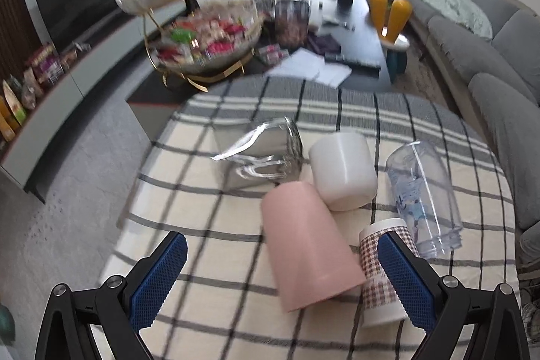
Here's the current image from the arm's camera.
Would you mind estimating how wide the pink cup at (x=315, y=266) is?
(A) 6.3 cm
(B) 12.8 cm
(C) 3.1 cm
A
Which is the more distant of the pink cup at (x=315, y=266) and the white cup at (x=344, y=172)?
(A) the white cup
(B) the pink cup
A
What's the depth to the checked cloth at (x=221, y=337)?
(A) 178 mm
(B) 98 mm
A
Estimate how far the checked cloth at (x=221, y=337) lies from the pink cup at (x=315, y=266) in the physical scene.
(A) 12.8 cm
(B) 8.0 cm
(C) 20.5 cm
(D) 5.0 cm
A
